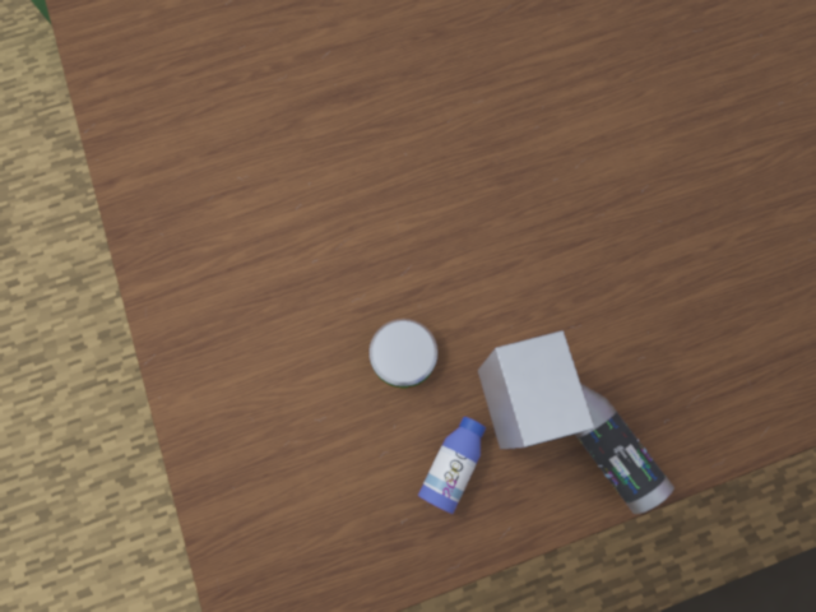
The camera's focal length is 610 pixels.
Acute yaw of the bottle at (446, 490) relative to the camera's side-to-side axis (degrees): 63
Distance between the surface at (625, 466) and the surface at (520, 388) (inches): 7.6
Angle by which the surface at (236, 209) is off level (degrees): 0
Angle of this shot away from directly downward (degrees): 14
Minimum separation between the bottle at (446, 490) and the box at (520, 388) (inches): 0.5
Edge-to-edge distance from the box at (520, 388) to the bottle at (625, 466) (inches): 0.3
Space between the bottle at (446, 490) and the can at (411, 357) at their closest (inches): 2.6
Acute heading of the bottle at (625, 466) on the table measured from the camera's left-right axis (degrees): 56
